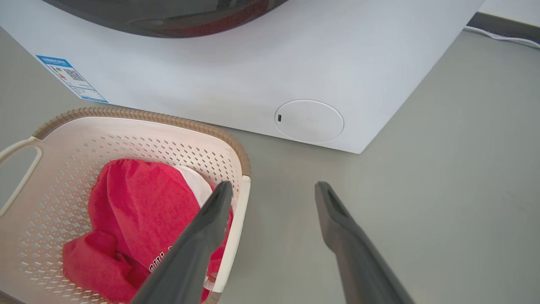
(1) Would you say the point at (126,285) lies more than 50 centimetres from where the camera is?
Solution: no
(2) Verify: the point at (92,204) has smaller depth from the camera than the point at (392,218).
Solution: yes
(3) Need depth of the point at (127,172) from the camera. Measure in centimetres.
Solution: 29.9 centimetres
